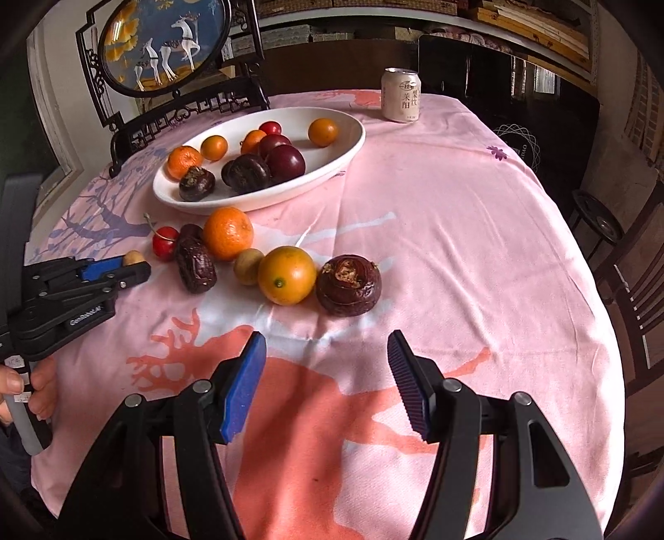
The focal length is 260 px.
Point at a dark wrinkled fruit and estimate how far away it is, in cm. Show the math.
Position in the image: (349, 285)
Edge pixels: (315, 285), (381, 285)
Size in the image = 381 - 315 = 66 px
Actual size ≈ 3.9 cm
Depth = focal length × actual size / size in the image = 260 × 3.9 / 66 = 15.4 cm
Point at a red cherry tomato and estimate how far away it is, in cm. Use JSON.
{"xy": [164, 248], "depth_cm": 18.5}
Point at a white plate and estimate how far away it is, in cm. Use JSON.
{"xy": [291, 117], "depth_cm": 33.3}
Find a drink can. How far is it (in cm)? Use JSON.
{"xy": [399, 85], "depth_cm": 30.2}
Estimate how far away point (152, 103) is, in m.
0.981
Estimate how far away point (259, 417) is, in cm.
11.8
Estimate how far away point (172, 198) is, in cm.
23.2
